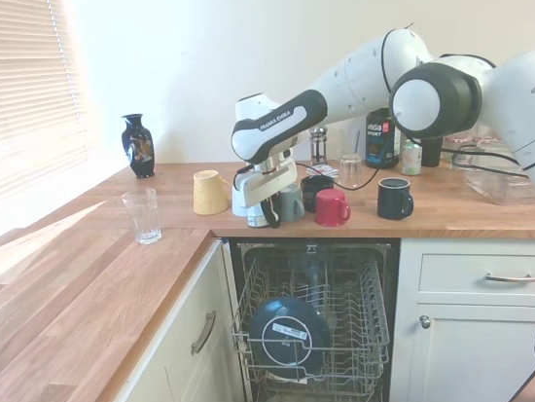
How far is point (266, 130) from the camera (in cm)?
76.9
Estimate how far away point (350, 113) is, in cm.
69.8
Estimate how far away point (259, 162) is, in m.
0.83
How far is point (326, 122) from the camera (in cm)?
71.5
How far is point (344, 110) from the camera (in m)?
0.69
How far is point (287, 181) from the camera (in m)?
1.04
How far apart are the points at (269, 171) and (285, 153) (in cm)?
6.8
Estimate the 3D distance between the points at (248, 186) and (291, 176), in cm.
15.6
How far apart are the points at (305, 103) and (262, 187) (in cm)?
32.6
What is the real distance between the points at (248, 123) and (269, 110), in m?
0.10
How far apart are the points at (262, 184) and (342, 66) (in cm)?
38.9
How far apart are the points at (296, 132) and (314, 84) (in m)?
0.09
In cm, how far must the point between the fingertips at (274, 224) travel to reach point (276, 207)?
5.0
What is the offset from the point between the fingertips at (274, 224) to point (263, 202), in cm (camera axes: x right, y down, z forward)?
-3.1, -5.8, -4.6
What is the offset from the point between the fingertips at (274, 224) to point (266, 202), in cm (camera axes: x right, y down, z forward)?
-2.3, -5.8, -5.4
